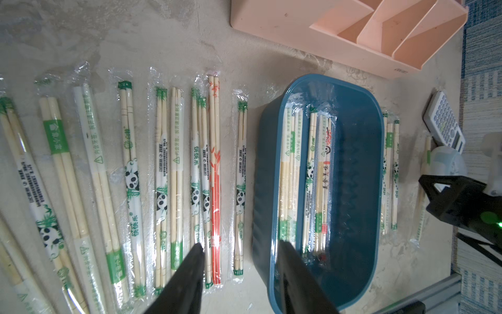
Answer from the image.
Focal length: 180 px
gripper needs to line up with the peach organizer located at [380, 36] — move left or right?
Options: left | right
right
Please indicate whether the gripper jaws are to the right or left of the dark teal storage box located at [344, 277] in the image.
Options: right | left
left
Given the peach organizer located at [380, 36], is the dark teal storage box located at [344, 277] down or up from it in the picture?
Options: down | up
down
